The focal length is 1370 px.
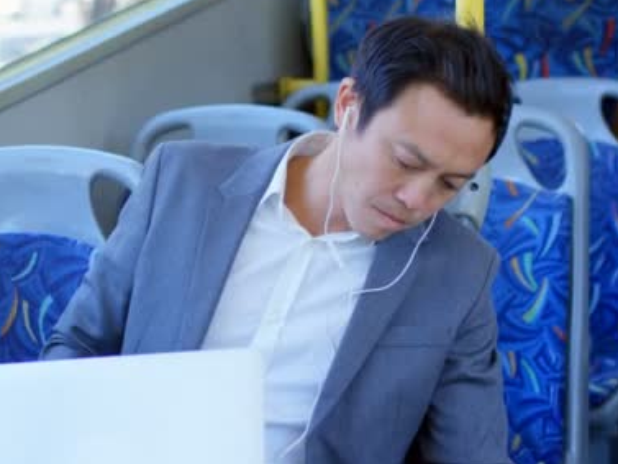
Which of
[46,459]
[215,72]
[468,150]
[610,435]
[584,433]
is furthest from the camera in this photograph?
[215,72]

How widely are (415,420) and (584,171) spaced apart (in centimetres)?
96

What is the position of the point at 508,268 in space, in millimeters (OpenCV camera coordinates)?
(357, 64, 2466)

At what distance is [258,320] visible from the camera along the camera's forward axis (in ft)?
5.37

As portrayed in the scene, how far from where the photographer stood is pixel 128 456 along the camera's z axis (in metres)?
1.02

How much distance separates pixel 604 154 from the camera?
116 inches

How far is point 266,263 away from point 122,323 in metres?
0.19

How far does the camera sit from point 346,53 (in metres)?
3.79

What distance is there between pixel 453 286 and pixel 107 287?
1.34 feet

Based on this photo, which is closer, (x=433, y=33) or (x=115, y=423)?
(x=115, y=423)

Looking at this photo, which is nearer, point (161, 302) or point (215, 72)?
point (161, 302)

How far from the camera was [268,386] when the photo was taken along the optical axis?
1.62 meters

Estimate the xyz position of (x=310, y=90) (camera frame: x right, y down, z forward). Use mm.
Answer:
(4, -355, 3455)

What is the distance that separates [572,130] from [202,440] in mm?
1510

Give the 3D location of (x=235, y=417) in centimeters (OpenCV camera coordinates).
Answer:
(-6, 14, 105)

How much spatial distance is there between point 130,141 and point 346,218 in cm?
150

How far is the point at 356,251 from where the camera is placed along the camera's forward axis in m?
1.65

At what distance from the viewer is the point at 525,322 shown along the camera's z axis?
95.2 inches

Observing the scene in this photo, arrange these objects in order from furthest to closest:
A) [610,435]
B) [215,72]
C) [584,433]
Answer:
[215,72] > [610,435] > [584,433]

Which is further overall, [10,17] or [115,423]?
[10,17]

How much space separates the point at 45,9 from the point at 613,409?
145cm

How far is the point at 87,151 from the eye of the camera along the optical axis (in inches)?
81.4

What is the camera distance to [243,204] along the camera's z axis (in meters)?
1.65
